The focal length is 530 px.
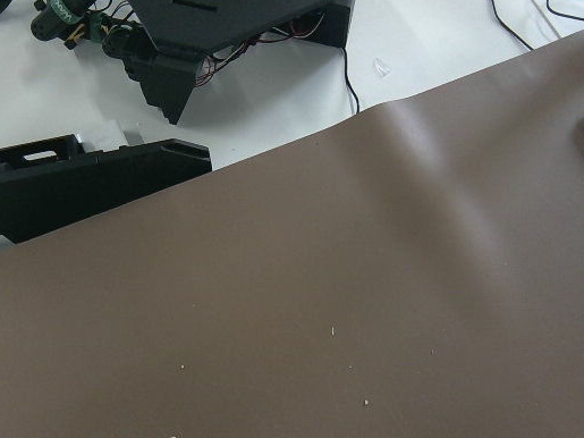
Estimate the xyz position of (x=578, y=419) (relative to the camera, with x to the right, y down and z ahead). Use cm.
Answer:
(26.8, 18.7, 49.7)

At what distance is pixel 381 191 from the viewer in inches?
22.27

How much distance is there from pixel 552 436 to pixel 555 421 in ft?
0.045

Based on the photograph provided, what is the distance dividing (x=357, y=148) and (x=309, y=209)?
0.298 ft

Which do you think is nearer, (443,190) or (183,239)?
(183,239)

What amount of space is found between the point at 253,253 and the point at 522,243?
27.8 centimetres

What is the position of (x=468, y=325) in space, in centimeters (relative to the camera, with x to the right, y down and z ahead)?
(17.3, 10.4, 52.1)

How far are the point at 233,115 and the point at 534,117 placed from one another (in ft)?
1.194

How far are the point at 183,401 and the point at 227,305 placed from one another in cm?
9.7

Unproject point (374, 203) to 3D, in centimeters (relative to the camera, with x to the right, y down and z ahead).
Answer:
(8.7, -1.6, 56.0)

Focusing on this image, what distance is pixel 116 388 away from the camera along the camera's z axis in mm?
474

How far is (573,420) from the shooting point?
1.628 feet

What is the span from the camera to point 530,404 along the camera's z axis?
1.636ft

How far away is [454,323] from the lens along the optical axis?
1.708ft

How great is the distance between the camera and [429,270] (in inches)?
21.19

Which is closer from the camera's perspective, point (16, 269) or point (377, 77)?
point (16, 269)

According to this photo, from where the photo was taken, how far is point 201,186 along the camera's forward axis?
0.552m

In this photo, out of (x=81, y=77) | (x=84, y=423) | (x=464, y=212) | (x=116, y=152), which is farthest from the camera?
(x=81, y=77)

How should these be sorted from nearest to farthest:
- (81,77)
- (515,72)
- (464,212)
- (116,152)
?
(116,152) → (464,212) → (515,72) → (81,77)

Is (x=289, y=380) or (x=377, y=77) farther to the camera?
(x=377, y=77)

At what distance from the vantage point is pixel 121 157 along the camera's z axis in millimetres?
503

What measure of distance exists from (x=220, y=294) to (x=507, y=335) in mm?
283

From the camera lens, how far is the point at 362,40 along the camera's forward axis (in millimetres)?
767
